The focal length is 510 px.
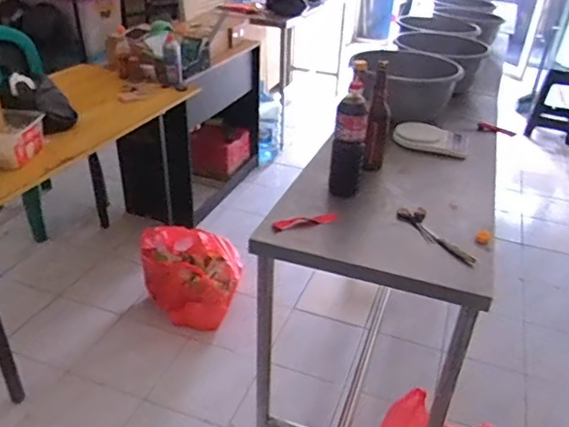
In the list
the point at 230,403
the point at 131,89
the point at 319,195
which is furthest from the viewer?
the point at 131,89

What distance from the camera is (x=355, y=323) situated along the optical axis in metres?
2.04

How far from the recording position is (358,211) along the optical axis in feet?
3.93

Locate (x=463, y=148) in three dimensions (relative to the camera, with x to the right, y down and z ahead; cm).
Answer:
(54.4, -19.6, 152.3)

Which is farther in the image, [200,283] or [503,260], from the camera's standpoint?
[503,260]

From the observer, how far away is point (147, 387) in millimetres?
1890

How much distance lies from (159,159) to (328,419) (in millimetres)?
1414

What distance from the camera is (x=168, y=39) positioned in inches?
85.32

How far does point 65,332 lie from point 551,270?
217.8 cm

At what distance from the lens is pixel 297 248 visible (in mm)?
1061

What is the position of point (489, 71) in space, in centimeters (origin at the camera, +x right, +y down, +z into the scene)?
(83.6, -57.9, 204.3)

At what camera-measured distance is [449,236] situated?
111.6cm

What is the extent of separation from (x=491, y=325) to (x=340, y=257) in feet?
3.91

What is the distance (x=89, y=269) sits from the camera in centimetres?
248.7

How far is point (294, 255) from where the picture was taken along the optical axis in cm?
105.9

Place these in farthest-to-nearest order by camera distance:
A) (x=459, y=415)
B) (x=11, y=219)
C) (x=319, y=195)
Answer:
(x=11, y=219), (x=459, y=415), (x=319, y=195)

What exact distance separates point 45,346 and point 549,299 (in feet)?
6.80

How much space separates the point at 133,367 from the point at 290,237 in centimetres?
115.7

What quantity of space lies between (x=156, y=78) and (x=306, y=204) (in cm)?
122.5

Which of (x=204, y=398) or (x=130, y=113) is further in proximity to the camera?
(x=130, y=113)

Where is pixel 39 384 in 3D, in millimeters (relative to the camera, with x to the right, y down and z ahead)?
(-828, 578, 1748)

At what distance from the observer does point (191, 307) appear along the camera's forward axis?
6.452 ft

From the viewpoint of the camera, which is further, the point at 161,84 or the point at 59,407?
the point at 161,84
